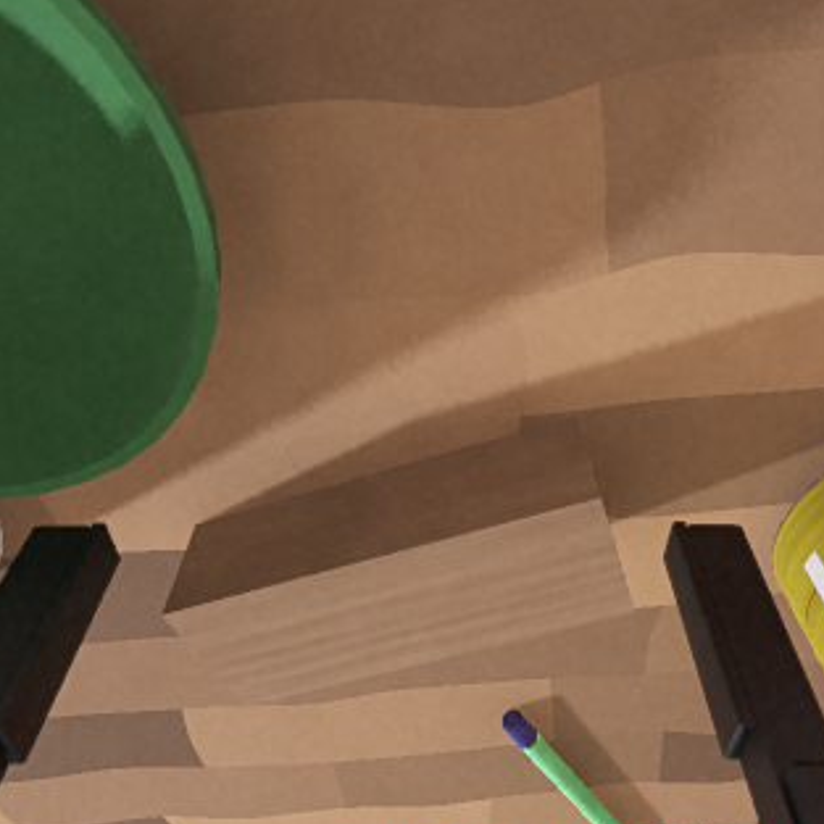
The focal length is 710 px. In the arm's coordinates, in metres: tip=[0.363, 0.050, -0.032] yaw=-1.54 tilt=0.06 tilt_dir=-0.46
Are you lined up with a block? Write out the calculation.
Block: at (401, 567)
Where the gripper would land: (402, 357)
Offset right in the picture ≈ -0.001 m
Offset up in the picture ≈ -0.039 m
Picture right, in the arm's axes = (cos(yaw), sin(yaw)) = (cos(-1.54), sin(-1.54)) = (0.031, -1.000)
Picture up, in the arm's axes = (-sin(yaw), cos(yaw)) = (1.000, 0.031)
Move = offset right * picture right + offset up * picture up = -0.001 * (0.031, -1.000) + (-0.039) * (1.000, 0.031) = (-0.039, 0.000) m
Target = tip + move = (0.363, 0.050) + (-0.039, 0.000) = (0.324, 0.050) m
Distance to move = sqrt((-0.039)^2 + 0.000^2) = 0.039 m
Lined up (within 0.02 m)? 0.039 >= 0.02, so no
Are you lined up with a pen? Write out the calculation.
Pen: at (569, 785)
Where the gripper would land: (402, 357)
Offset right in the picture ≈ 0.058 m
Offset up in the picture ≈ -0.193 m
Picture right, in the arm's axes = (cos(yaw), sin(yaw)) = (cos(-1.54), sin(-1.54)) = (0.031, -1.000)
Picture up, in the arm's axes = (-sin(yaw), cos(yaw)) = (1.000, 0.031)
Move = offset right * picture right + offset up * picture up = 0.058 * (0.031, -1.000) + (-0.193) * (1.000, 0.031) = (-0.191, -0.064) m
Target = tip + move = (0.363, 0.050) + (-0.191, -0.064) = (0.172, -0.014) m
Distance to move = sqrt((-0.191)^2 + (-0.064)^2) = 0.201 m
Lined up (within 0.02 m)? 0.201 >= 0.02, so no
